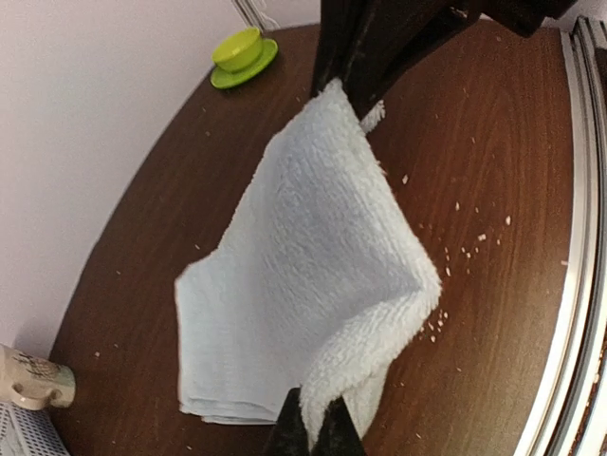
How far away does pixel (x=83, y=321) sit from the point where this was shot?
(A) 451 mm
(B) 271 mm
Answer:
A
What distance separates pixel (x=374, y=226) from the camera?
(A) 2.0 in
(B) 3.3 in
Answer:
B
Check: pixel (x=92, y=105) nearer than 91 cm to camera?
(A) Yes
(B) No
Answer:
A
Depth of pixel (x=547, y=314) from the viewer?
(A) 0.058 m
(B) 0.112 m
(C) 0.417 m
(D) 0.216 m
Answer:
D
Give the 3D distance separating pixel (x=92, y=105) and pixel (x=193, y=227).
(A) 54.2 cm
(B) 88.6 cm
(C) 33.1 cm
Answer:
C
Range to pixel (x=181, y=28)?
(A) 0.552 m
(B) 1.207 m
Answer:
A
